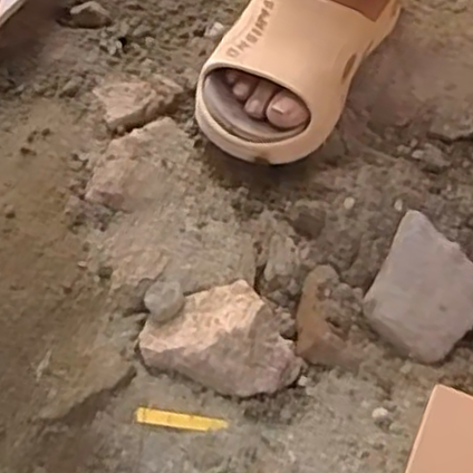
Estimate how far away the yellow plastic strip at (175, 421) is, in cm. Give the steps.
Edges: (134, 415), (226, 428)
Actual span ≈ 5.6 cm
Span in the image = √((226 - 134)² + (428 - 415)²) = 93 px
Focal length ≈ 790 px
Depth = focal length · actual span / span in the image = 790 · 5.6 / 93 = 47.6 cm
